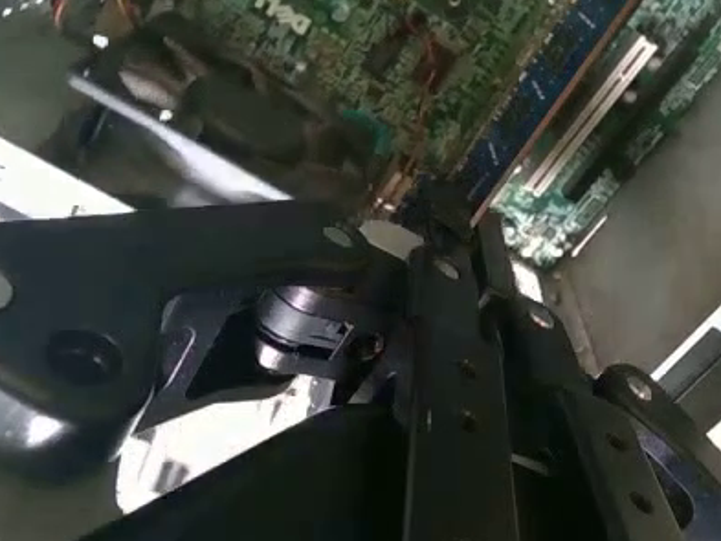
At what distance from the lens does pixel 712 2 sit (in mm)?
304

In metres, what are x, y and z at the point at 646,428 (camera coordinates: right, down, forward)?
(0.042, 0.023, 0.104)

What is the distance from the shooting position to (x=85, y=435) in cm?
6.7

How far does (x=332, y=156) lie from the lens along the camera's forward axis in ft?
0.87

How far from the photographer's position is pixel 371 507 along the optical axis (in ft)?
0.25

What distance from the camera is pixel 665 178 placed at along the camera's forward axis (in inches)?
12.71

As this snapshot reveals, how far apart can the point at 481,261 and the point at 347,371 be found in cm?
3.8

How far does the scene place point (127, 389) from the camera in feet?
0.23

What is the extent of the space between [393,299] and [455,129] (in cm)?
24.3

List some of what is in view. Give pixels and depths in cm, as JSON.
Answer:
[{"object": "green motherboard", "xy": [279, 6], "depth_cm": 32.4}]

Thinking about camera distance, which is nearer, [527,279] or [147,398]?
[147,398]

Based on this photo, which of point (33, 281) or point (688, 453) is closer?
point (33, 281)

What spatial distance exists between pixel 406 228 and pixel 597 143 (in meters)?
0.23

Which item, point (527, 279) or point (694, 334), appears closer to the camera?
point (694, 334)

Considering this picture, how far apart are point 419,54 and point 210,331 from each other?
26.0 centimetres

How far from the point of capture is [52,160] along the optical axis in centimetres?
19.9

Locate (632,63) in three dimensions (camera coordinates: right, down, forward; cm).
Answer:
(12.0, -9.2, 30.8)

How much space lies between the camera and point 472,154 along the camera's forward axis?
16.3cm
